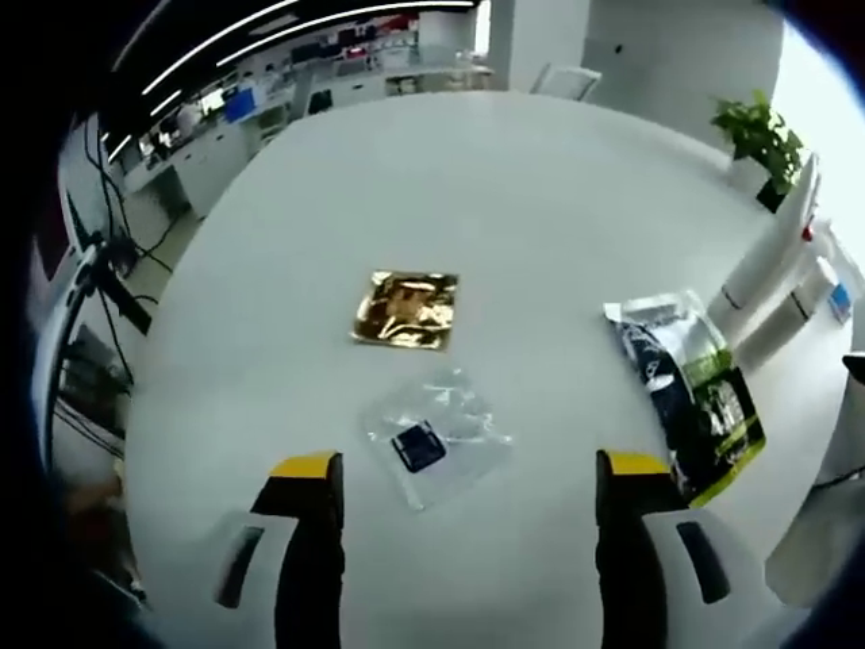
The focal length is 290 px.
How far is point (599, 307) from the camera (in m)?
0.193
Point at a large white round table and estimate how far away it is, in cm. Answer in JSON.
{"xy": [541, 203], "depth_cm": 27.0}
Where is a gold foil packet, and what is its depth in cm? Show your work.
Location: (406, 310)
Opposite edges: (359, 305), (454, 313)
Apparent size = sqrt((454 - 359)^2 + (313 - 305)^2) = 95 px
Real size ≈ 6.7 cm
Distance from the camera = focal length * real size / apparent size = 290 * 6.7 / 95 = 20.5 cm
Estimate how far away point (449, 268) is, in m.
0.213
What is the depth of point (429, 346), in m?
0.176
